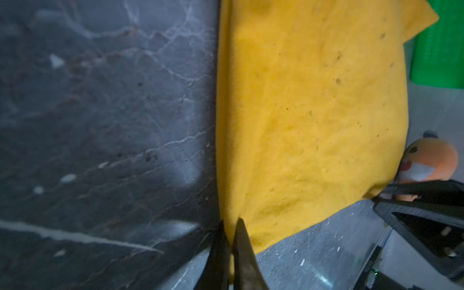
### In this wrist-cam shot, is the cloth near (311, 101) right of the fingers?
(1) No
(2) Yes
2

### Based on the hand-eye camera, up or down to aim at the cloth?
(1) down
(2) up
2

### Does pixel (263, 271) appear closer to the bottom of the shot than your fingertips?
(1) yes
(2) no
1

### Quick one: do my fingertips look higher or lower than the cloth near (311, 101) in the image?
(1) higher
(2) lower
2

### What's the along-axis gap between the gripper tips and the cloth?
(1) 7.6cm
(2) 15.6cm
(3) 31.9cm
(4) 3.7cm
4

